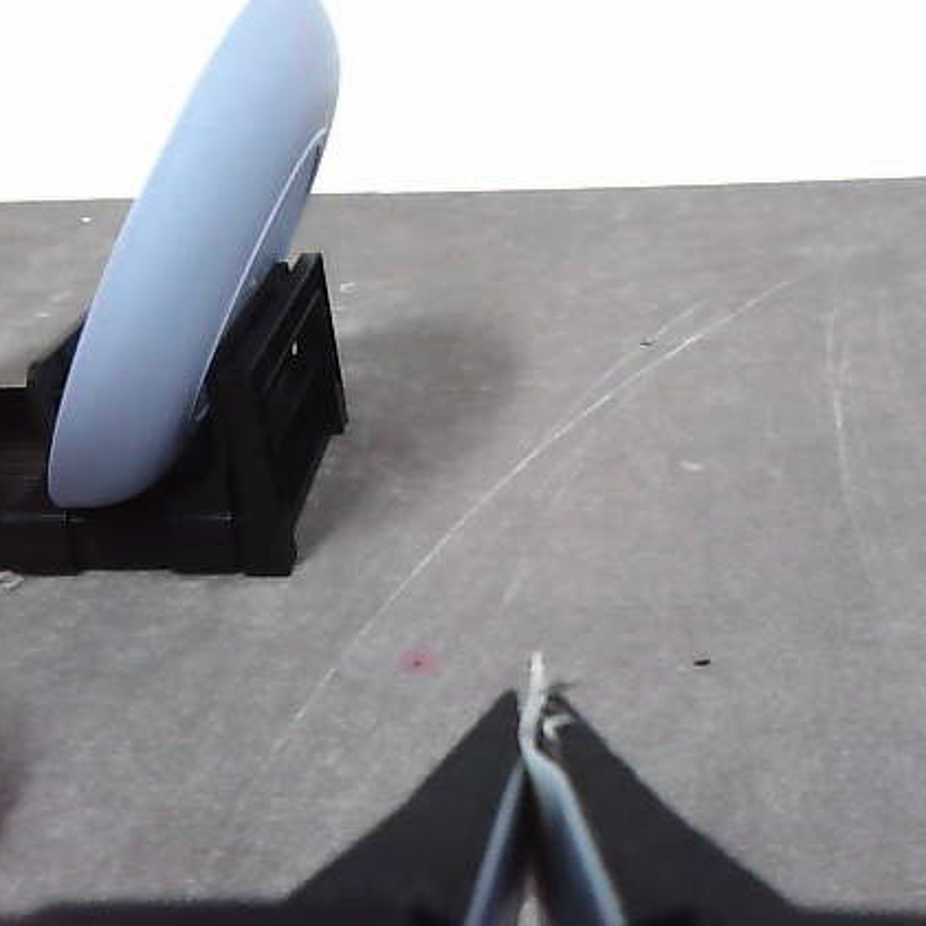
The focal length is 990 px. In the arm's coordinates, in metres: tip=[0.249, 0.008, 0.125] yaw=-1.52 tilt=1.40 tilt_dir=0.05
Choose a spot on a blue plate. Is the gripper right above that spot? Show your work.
Blue plate: at (199, 278)
Going straight down, the gripper lands: below the image
Error right in the image ≈ -0.094 m
Error up in the image ≈ 0.176 m
Image right, in the arm's axes = (cos(yaw), sin(yaw)) = (cos(-1.52), sin(-1.52)) = (0.051, -0.999)
Image up, in the arm's axes = (-sin(yaw), cos(yaw)) = (0.999, 0.051)
Move = error right × image right + error up × image up = -0.094 × (0.051, -0.999) + 0.176 × (0.999, 0.051) = (0.171, 0.103) m
Target = tip + move = (0.249, 0.008) + (0.171, 0.103) = (0.420, 0.111) m
Length of the move = √(0.171² + 0.103²) = 0.200 m
Lined up (within 0.02 m)? 0.200 ≥ 0.02, so no
